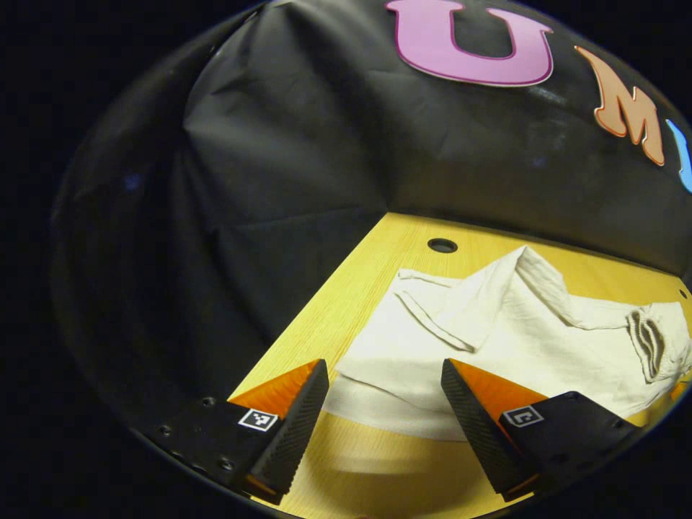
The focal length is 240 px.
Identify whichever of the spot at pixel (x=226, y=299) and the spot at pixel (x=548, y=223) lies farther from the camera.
spot at pixel (x=226, y=299)
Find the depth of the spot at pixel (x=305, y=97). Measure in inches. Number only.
12.9
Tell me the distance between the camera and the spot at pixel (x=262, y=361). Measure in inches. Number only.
7.3
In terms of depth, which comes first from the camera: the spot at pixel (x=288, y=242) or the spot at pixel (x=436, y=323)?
spot at pixel (x=436, y=323)
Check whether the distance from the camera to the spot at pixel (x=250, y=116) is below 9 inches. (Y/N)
N
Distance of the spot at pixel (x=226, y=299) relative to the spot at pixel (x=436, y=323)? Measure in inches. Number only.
19.5
